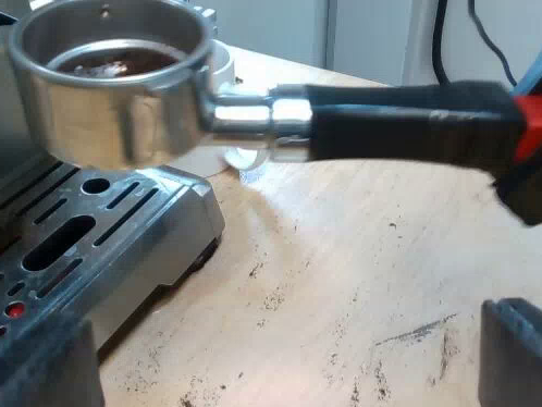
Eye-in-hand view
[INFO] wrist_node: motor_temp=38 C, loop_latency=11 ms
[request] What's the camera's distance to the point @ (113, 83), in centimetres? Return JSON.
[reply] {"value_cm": 20.0}
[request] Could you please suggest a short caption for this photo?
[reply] Portafilter above a coffee-dusted table
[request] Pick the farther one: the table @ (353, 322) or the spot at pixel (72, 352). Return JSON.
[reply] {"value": "table @ (353, 322)"}
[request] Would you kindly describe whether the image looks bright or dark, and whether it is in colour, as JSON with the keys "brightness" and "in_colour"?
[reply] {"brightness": "bright", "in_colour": true}
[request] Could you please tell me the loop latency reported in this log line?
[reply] The reported loop latency is 11 ms.
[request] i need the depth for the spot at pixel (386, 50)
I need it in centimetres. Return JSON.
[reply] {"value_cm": 137.7}
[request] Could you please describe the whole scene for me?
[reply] A metal portafilter with a black handle is seen above a light wooden surface scattered with dark grounds. At the left is a metal drip tray with slots, and part of a white cup shows behind the portafilter. Dark gripper fingers appear at the lower edges, and black cables hang in the background.
